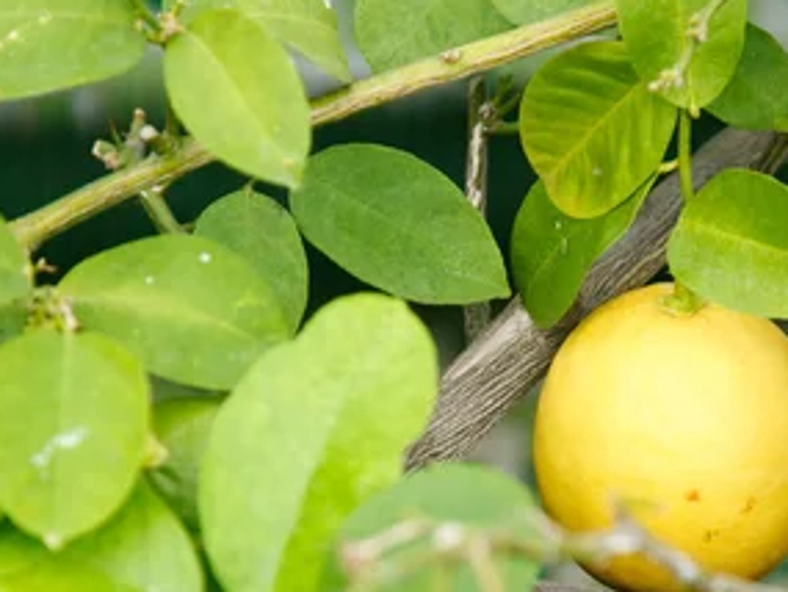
- How long is the green leaf at (311, 446) please? No need to be exact.
- 7 centimetres end to end.
- how wide the dark green leaf at (183, 305) is? No need to be exact.
- Something like 3 centimetres.
